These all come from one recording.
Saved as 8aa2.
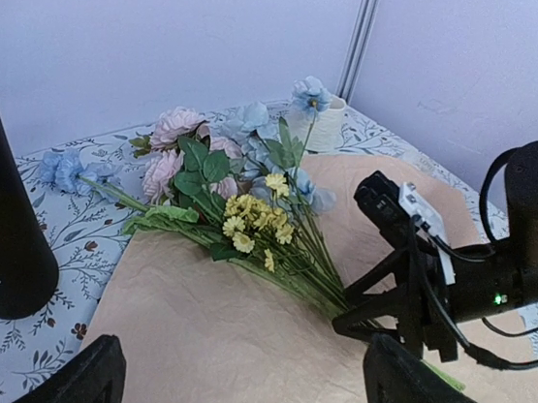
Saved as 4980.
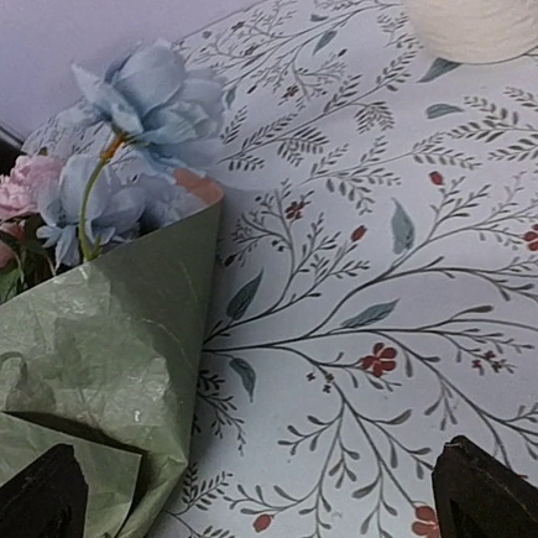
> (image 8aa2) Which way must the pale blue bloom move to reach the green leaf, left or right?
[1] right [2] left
2
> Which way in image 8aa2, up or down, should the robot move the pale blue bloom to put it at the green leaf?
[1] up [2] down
2
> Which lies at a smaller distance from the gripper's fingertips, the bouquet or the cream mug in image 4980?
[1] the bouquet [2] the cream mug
1
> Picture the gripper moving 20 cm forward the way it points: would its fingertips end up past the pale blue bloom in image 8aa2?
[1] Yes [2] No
2
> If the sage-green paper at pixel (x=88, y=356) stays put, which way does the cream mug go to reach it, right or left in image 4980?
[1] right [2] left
2
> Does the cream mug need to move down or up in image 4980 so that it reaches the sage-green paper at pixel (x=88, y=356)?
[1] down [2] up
1
